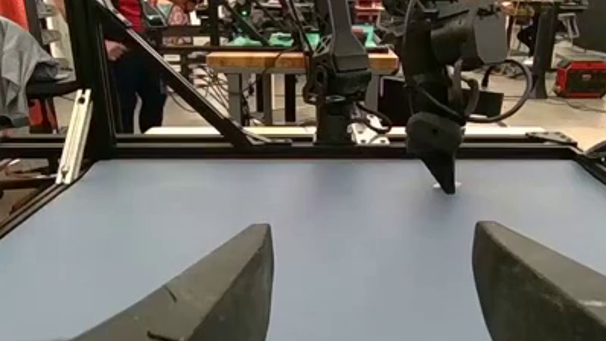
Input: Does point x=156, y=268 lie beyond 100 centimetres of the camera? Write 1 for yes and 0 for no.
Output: 0
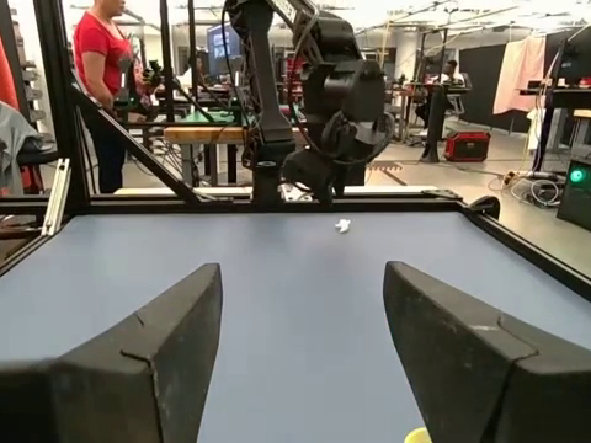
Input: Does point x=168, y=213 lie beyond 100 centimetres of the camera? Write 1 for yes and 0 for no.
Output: 0
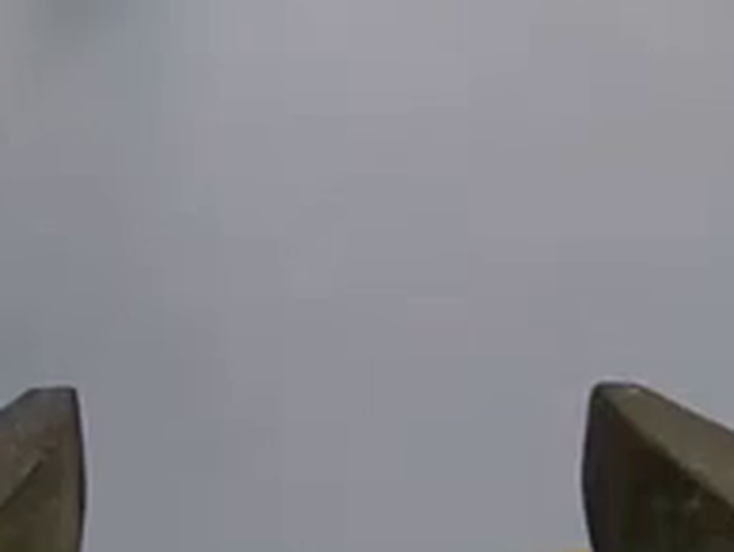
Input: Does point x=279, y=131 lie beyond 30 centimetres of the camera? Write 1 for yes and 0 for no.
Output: 1
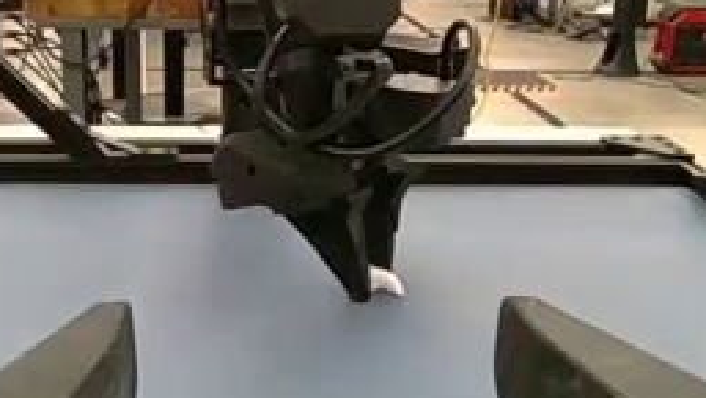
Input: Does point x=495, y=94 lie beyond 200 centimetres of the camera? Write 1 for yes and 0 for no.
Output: 1
